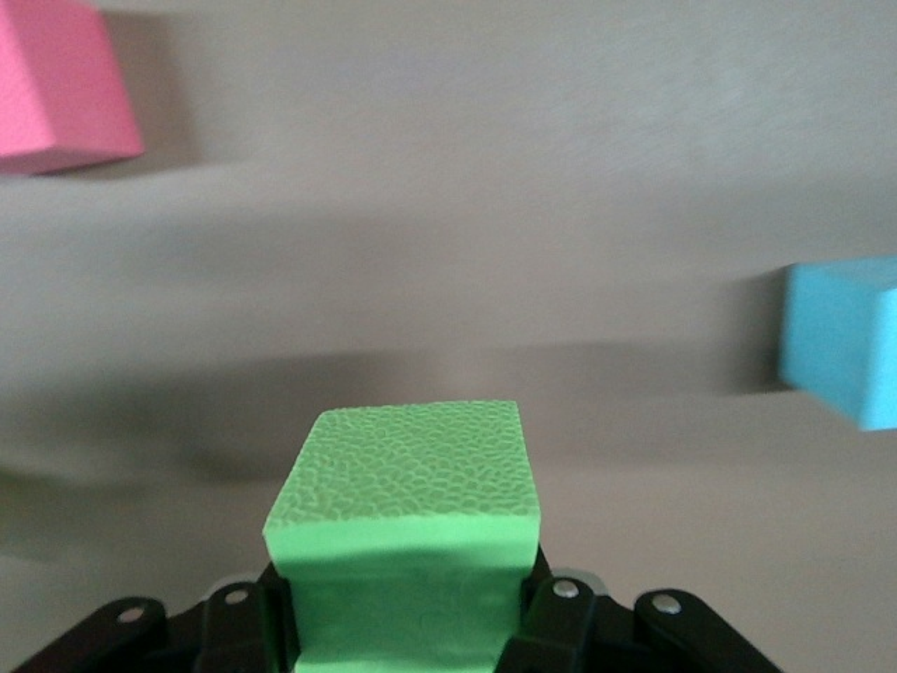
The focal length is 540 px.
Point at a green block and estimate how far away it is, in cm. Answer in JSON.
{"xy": [402, 522], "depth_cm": 11.2}
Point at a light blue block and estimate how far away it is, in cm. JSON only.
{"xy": [838, 337], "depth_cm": 23.2}
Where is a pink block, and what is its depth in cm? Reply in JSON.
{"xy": [66, 115], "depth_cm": 19.1}
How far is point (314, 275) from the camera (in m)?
0.264
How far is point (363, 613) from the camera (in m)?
0.118
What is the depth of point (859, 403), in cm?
22.1
